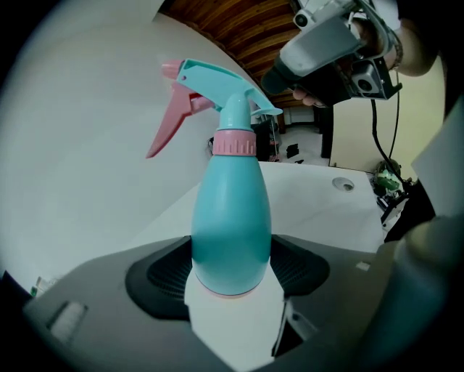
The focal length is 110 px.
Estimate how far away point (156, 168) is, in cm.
87.5
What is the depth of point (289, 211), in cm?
23.4
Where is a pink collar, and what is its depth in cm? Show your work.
Location: (233, 142)
Edges: (234, 129), (234, 155)
Size in the image = 155 − 129 = 26 px
Actual size ≈ 1.5 cm
Distance from the camera = focal length × actual size / size in the image = 110 × 1.5 / 26 = 6.3 cm
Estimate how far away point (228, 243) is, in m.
0.06
